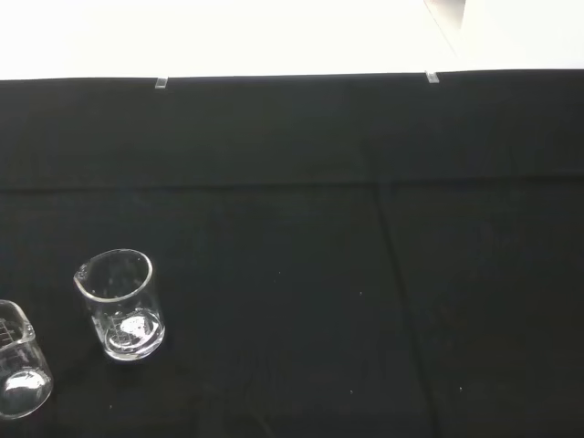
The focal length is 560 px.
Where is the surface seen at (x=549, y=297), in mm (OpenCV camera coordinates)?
(295, 90, 650)

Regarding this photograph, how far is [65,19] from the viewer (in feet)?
4.35

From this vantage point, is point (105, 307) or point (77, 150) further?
point (77, 150)

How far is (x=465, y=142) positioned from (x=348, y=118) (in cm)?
19.9

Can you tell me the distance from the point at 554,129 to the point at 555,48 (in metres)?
0.52

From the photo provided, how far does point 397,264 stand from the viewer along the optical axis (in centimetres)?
68.7

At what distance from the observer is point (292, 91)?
3.376ft

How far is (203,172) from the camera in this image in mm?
827

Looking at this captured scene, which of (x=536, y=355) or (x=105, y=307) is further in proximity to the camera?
(x=536, y=355)

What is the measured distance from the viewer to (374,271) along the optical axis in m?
0.68

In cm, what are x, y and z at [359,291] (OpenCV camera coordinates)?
(7.5, 8.4, 65.1)

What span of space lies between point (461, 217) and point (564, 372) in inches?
9.84

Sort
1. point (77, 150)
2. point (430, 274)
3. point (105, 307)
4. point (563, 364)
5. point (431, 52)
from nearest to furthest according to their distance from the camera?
point (105, 307), point (563, 364), point (430, 274), point (77, 150), point (431, 52)

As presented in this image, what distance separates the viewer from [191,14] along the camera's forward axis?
138.0cm

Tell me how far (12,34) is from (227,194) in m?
0.80

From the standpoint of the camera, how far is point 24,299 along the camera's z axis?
63.2 cm

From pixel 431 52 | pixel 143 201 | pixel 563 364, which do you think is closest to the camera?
pixel 563 364

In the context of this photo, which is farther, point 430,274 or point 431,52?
point 431,52

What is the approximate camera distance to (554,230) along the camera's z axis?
29.20 inches

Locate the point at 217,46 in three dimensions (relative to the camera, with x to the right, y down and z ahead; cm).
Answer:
(-17.3, -39.1, 125.9)

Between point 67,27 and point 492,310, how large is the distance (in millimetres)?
1133

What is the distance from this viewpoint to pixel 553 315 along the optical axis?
630mm

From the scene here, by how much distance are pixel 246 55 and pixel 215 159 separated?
0.47 metres
